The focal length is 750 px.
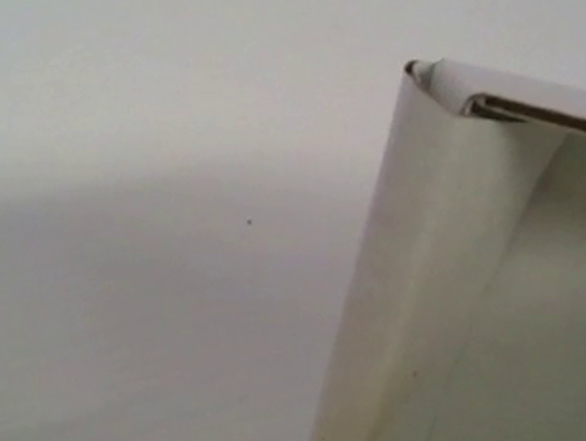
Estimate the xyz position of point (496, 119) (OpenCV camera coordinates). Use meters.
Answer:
(0.020, -0.010, 0.074)

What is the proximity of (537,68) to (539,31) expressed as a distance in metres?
0.027

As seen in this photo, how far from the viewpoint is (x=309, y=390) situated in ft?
0.520

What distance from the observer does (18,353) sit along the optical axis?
0.475 feet

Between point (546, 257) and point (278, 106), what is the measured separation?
12.1cm

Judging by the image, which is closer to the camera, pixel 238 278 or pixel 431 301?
pixel 431 301

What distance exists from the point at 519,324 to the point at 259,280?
7.3cm

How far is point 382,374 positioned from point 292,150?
0.434 feet

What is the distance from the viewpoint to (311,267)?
181 millimetres

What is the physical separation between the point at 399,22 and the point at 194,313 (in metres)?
0.151

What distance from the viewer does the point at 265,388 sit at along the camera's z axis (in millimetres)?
156

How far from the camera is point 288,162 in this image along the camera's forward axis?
0.665 ft

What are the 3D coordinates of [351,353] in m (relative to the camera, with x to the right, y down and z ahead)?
(0.006, 0.014, 0.080)

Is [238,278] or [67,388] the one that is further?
[238,278]

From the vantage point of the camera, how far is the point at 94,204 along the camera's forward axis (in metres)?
0.174

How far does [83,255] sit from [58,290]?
0.010m

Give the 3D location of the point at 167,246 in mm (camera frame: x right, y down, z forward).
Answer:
(-29, 6, 172)

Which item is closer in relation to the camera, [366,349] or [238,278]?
[366,349]

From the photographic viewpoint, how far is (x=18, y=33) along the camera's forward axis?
0.205m

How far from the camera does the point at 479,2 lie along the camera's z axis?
29.7 centimetres

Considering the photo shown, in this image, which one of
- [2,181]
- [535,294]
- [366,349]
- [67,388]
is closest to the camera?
[366,349]

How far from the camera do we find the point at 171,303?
162 millimetres

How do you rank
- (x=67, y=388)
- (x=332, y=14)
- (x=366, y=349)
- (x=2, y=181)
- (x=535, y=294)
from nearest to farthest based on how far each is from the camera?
(x=366, y=349) → (x=535, y=294) → (x=67, y=388) → (x=2, y=181) → (x=332, y=14)
